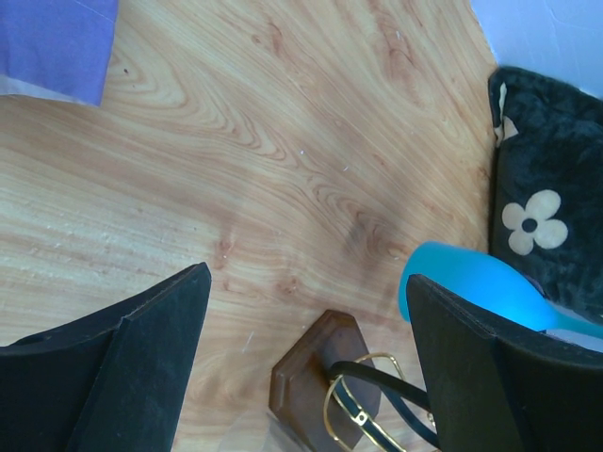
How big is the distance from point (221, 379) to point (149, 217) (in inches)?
6.58

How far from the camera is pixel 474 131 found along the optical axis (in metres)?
0.569

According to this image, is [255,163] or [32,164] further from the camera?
[255,163]

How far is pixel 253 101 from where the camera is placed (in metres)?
0.299

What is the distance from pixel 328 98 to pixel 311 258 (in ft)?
0.523

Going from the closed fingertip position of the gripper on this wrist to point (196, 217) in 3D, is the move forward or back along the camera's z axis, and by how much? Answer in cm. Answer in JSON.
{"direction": "forward", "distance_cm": 13.7}

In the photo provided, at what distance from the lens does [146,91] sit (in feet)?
0.796

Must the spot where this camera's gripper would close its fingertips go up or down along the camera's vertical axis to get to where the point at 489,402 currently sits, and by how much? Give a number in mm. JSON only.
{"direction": "down", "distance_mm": 19}

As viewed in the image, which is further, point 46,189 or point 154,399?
point 46,189

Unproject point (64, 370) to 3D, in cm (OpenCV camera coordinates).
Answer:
(-4.2, 2.4, 6.2)

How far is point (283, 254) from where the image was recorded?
13.98 inches

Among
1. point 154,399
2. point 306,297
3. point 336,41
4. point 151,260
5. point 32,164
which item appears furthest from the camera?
point 306,297

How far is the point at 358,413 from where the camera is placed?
0.435 meters

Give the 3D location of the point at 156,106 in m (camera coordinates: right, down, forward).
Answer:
(-0.103, -0.084, 0.249)

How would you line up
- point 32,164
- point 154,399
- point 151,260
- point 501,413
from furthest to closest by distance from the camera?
point 151,260, point 32,164, point 154,399, point 501,413

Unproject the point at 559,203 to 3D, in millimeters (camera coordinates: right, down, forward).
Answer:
(377, -38, 545)

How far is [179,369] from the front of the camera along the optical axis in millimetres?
118

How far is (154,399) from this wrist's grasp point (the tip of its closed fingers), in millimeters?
70

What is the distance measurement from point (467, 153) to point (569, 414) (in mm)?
573

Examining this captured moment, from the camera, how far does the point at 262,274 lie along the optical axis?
343 millimetres

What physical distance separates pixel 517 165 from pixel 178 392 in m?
0.615

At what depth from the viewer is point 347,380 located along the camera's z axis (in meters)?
0.433

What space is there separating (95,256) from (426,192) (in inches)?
16.20

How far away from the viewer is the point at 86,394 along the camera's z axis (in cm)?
6.9

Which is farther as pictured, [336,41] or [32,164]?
[336,41]

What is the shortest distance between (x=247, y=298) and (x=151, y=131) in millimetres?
165

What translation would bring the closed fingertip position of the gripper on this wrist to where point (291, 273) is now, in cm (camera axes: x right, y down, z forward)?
(-1.5, 2.5, 21.8)
